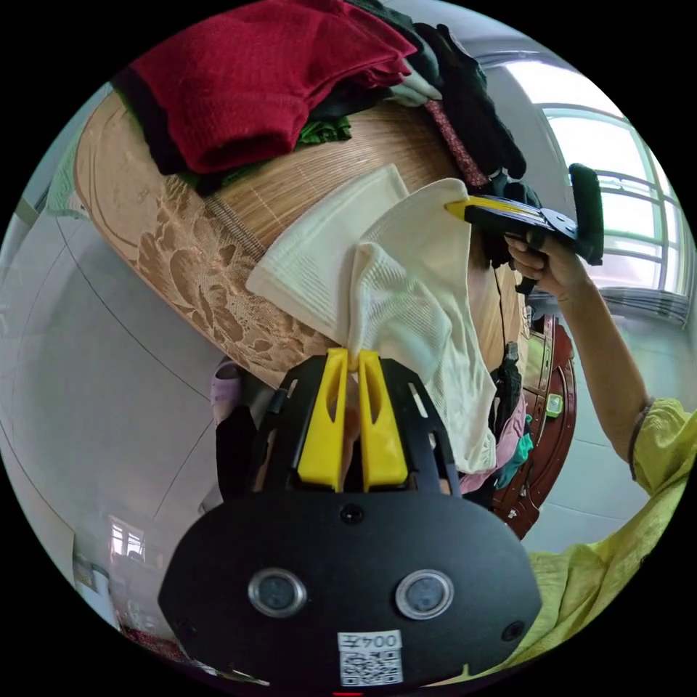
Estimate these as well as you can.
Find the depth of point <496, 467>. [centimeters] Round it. Roughly 74 cm from the viewpoint.
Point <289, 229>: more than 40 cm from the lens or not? No
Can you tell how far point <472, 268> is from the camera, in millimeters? Roughly 516 mm.
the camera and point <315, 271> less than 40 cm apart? Yes
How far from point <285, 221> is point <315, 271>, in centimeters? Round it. Somewhere around 7 cm.
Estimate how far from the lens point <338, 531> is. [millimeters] Close to 42 mm.
